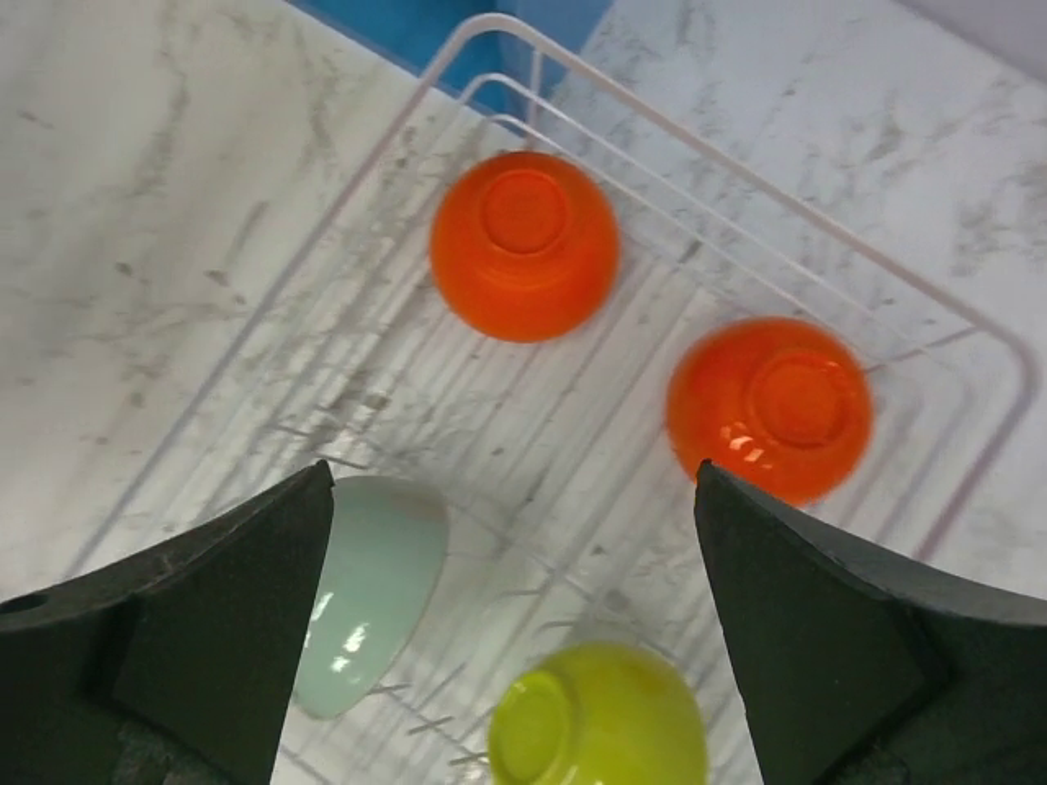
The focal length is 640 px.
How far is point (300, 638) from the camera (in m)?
0.128
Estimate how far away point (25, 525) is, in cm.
39.4
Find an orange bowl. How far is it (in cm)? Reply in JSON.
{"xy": [525, 233], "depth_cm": 32.6}
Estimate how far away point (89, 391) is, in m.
0.401
